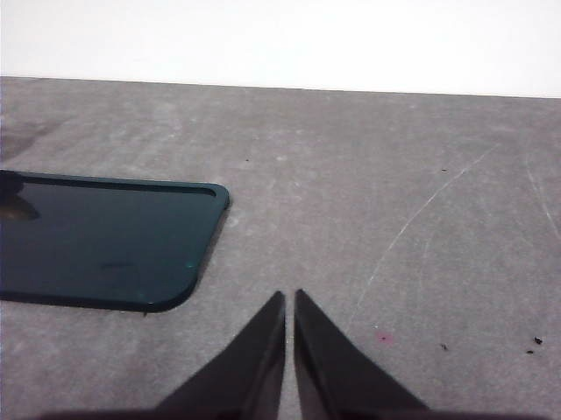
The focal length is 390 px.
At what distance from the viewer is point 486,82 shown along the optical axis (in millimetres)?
667

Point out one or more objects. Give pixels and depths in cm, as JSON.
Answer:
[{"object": "black tray", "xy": [97, 241], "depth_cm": 32.8}]

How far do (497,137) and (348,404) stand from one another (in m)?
0.556

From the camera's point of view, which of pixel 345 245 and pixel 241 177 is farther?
pixel 241 177

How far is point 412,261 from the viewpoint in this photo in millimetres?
318

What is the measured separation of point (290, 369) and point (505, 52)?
638mm

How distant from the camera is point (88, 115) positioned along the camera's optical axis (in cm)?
57.6

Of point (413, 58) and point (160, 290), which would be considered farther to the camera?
point (413, 58)

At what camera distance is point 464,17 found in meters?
0.620

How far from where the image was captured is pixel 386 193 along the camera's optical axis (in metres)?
0.406

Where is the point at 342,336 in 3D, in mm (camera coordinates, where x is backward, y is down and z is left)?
(-92, 30, -13)

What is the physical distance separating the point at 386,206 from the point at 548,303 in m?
0.153

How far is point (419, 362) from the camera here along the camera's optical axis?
0.787 feet

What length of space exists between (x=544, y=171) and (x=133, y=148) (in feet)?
1.591

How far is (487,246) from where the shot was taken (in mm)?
337

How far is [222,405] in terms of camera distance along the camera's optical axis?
6.7 centimetres

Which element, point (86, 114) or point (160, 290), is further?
point (86, 114)

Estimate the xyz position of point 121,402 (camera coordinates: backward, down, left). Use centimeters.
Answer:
(-21.6, 10.6, 9.0)
